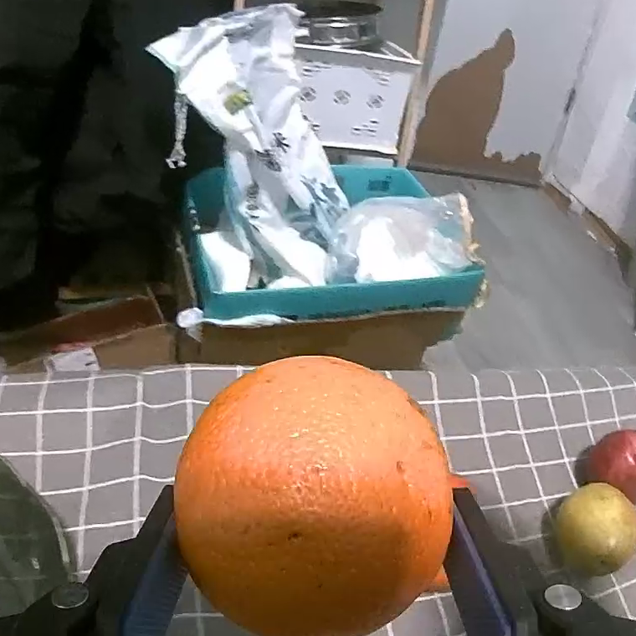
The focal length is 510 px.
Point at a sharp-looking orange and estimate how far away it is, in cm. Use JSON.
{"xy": [314, 475], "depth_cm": 8.5}
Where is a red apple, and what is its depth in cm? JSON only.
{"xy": [625, 460], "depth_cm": 36.2}
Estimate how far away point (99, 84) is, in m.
0.511
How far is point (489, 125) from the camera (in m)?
1.624
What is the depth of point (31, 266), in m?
0.553
